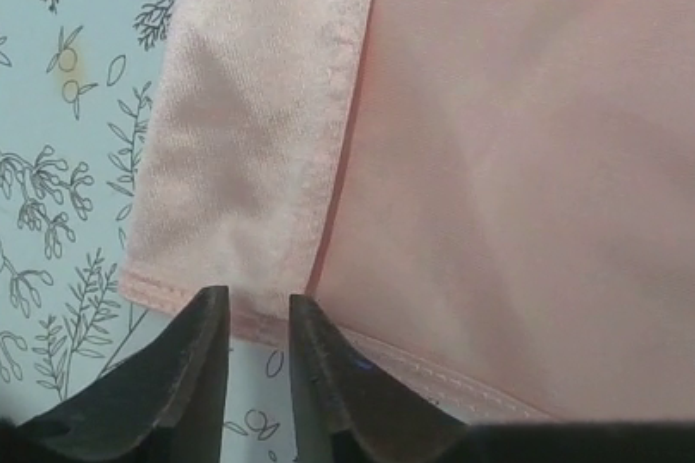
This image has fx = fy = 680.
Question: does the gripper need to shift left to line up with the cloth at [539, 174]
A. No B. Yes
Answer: A.

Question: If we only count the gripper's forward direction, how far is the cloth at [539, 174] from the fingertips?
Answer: 1.7 cm.

